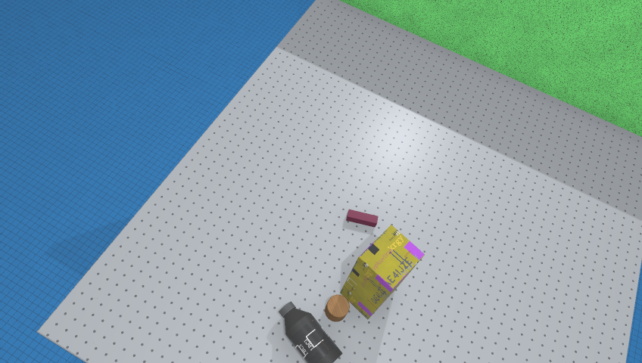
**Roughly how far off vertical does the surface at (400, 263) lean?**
About 90 degrees

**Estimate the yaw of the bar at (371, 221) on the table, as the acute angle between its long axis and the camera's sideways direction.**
About 12 degrees

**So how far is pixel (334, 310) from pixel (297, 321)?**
About 7.7 centimetres

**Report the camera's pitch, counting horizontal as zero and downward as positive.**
About 59 degrees

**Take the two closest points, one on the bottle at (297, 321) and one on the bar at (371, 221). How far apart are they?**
About 21.8 centimetres

